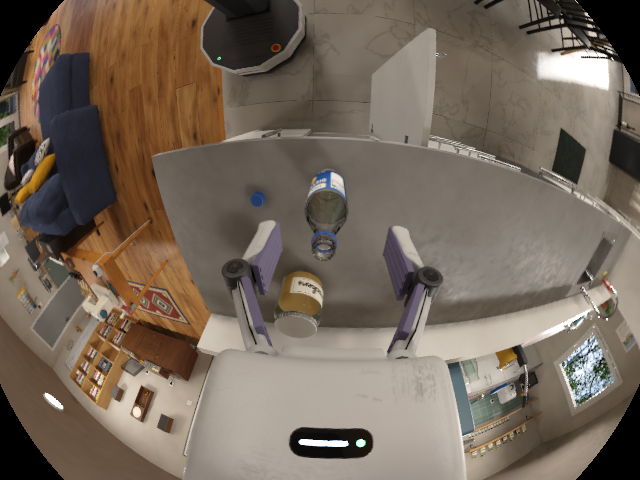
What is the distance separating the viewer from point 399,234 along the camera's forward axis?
12.4 cm

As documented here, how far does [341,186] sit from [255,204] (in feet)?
0.671

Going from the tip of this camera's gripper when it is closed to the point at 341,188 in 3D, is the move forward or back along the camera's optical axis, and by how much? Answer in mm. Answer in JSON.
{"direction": "forward", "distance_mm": 197}

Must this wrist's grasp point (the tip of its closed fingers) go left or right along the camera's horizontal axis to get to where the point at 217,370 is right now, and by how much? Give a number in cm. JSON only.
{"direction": "left", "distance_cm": 3.7}

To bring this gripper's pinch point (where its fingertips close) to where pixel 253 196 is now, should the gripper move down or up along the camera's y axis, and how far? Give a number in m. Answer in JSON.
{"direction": "up", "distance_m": 0.097}

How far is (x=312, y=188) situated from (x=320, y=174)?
2.29 inches

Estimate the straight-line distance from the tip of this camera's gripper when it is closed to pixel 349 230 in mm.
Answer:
359

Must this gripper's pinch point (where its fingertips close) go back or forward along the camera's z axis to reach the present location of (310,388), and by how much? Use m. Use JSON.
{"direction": "back", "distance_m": 0.092}

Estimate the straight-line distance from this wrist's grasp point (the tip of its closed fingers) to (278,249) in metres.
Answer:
0.036

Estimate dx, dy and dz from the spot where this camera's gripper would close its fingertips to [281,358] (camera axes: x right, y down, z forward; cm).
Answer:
(-1.9, 2.9, -8.4)

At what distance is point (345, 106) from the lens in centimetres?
106.6

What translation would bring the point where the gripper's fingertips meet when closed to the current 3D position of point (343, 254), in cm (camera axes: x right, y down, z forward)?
(5.0, 3.3, 39.4)

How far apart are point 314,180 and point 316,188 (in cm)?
6.0

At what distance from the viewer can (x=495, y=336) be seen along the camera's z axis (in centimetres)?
61.2

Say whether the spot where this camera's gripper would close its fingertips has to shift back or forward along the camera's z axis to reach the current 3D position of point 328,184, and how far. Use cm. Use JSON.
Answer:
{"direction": "forward", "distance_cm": 18.7}

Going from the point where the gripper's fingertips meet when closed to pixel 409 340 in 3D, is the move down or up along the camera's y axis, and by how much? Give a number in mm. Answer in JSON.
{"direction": "down", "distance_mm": 37}

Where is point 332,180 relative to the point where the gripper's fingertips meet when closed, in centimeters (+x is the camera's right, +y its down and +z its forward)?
(1.2, -10.3, 20.7)

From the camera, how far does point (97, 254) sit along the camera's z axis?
3.611ft

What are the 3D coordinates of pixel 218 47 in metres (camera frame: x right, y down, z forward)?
(-0.519, -0.983, 0.669)

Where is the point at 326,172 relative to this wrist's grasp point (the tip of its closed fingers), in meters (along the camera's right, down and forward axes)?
(0.003, -0.129, 0.244)
